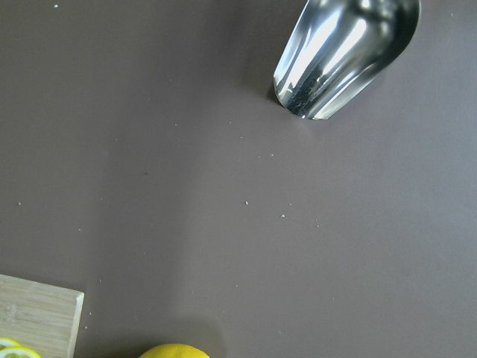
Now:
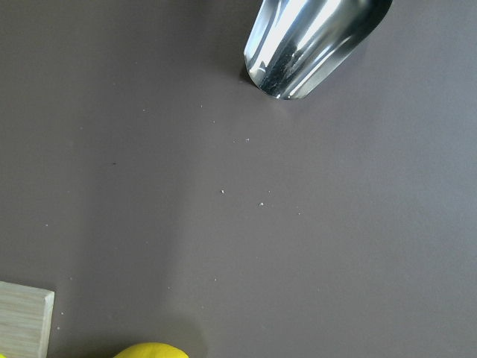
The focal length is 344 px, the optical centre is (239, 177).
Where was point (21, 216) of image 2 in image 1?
[56, 220]
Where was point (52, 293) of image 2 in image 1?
[82, 294]
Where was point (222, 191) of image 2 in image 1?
[246, 202]
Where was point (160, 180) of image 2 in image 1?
[189, 191]
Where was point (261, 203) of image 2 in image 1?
[283, 215]
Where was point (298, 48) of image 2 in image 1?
[324, 73]
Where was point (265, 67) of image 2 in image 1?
[292, 88]
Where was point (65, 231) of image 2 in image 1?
[97, 236]
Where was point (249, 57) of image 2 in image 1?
[278, 79]
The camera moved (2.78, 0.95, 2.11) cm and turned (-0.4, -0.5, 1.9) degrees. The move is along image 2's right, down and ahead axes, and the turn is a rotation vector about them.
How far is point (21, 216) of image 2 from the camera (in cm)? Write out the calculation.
Same point in image 1: (56, 220)
Lens distortion: small
Corrected for the turn = (56, 220) rotated by (0.4, 0.5, -1.9) degrees = (61, 223)
Parallax in x = 61 - 21 = 40 px
Pixels from centre = 61 - 239 = -178 px
Depth = (focal length * move right - pixels from centre * move ahead) / parallax = (344 * 2.78 - (-178) * 2.11) / 40 = (956.32 - (-375.58)) / 40 = 1331.9 / 40 = 33.3 cm
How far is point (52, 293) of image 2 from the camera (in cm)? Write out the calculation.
Same point in image 1: (82, 294)
Lens distortion: small
Corrected for the turn = (82, 294) rotated by (0.4, 0.5, -1.9) degrees = (90, 296)
Parallax in x = 90 - 52 = 38 px
Pixels from centre = 90 - 239 = -149 px
Depth = (focal length * move right - pixels from centre * move ahead) / parallax = (344 * 2.78 - (-149) * 2.11) / 38 = (956.32 - (-314.39)) / 38 = 1270.71 / 38 = 33.4 cm
